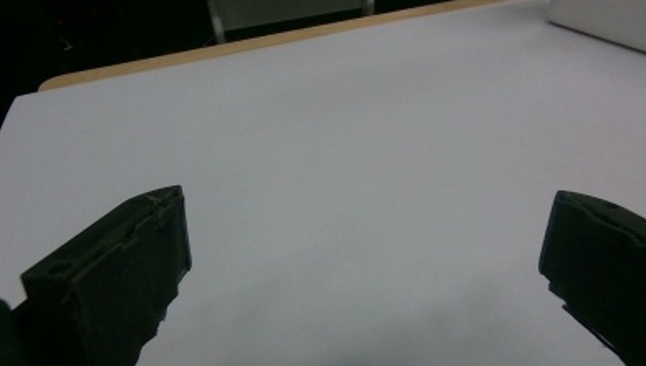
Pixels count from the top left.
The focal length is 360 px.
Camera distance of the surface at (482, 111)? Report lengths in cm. 28.3 cm.
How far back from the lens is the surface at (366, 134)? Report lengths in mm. 267 mm.
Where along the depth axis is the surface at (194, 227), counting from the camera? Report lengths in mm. 204 mm.
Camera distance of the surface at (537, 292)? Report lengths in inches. 6.4 in.
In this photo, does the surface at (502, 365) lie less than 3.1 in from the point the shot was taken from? No.
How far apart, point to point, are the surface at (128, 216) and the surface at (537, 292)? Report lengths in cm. 17.0 cm.
